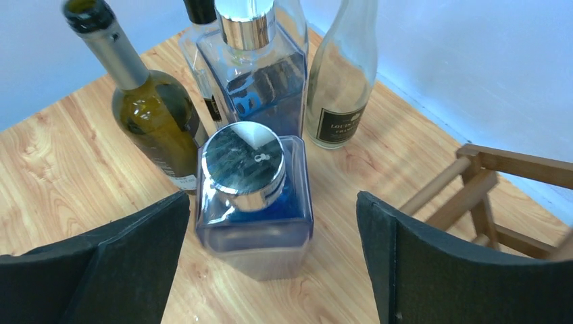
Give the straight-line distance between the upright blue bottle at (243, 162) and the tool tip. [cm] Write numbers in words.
Three centimetres
